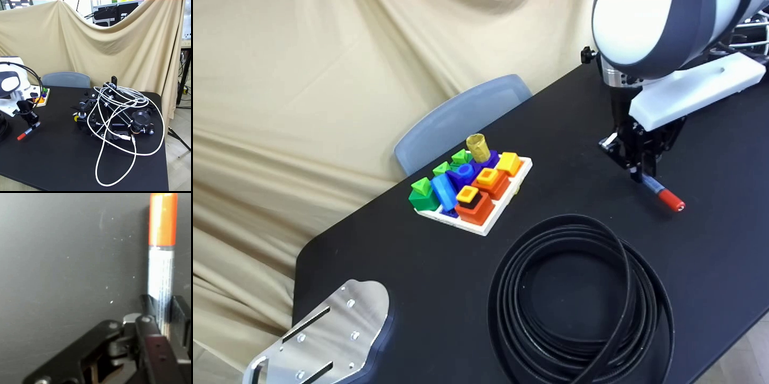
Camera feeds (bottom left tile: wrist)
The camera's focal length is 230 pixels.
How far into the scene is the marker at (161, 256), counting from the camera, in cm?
15.3 centimetres
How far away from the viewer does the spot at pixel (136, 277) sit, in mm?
190 millimetres
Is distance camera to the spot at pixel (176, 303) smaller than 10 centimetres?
no
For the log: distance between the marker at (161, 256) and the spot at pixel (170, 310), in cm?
4.3 centimetres
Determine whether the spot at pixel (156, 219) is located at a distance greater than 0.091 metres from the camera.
yes
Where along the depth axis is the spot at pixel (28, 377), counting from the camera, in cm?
9.0 centimetres
